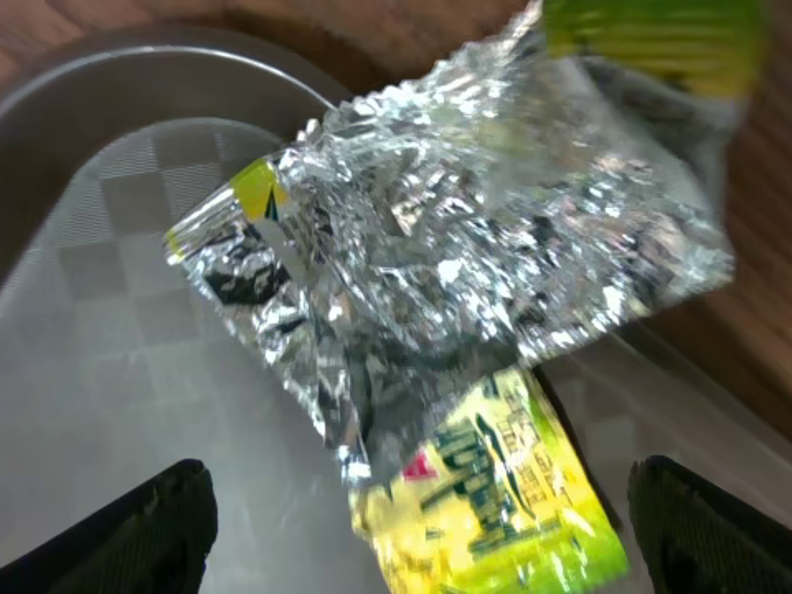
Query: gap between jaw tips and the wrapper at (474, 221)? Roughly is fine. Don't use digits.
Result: Five centimetres.
